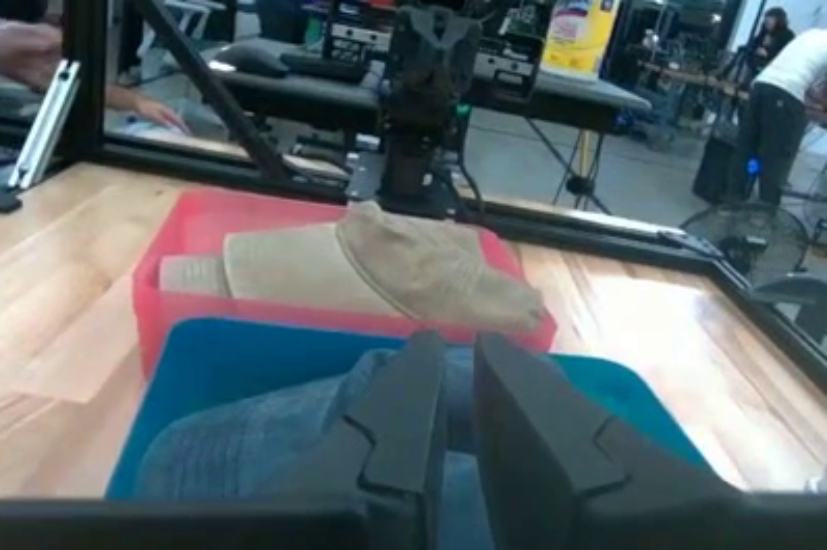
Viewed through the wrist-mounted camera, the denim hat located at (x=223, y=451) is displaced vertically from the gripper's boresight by 4.7 inches down.
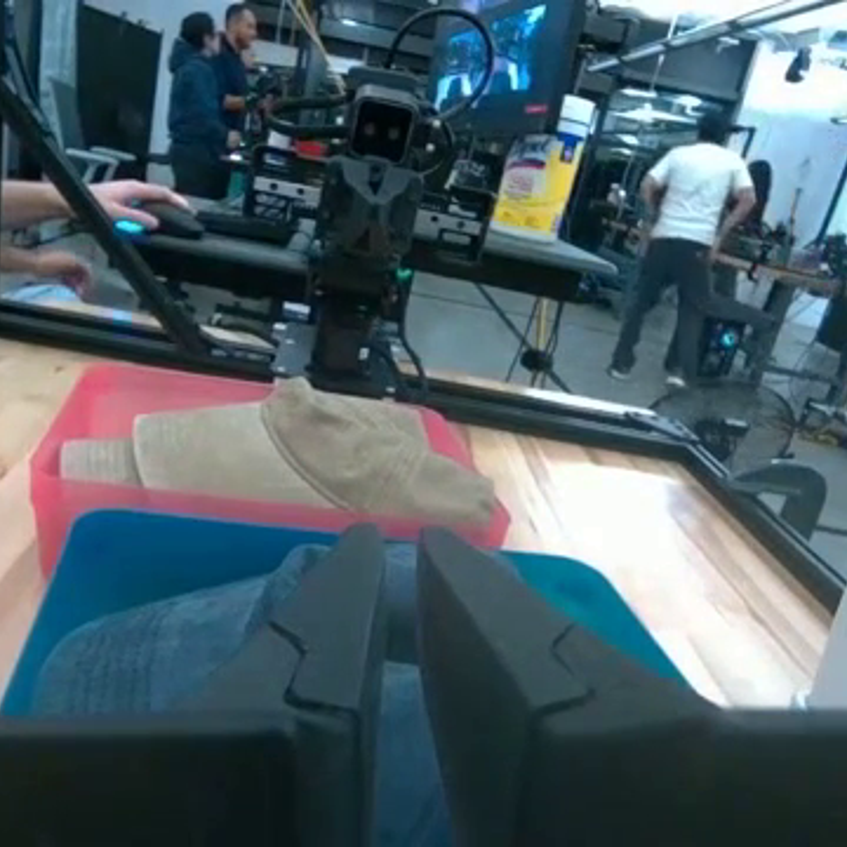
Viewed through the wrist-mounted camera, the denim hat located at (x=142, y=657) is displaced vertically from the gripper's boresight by 4.6 inches down.
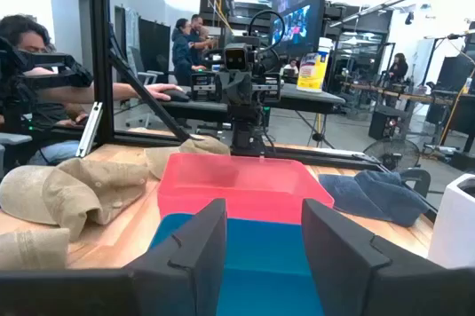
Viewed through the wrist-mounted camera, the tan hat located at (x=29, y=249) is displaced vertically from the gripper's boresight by 5.1 inches down.
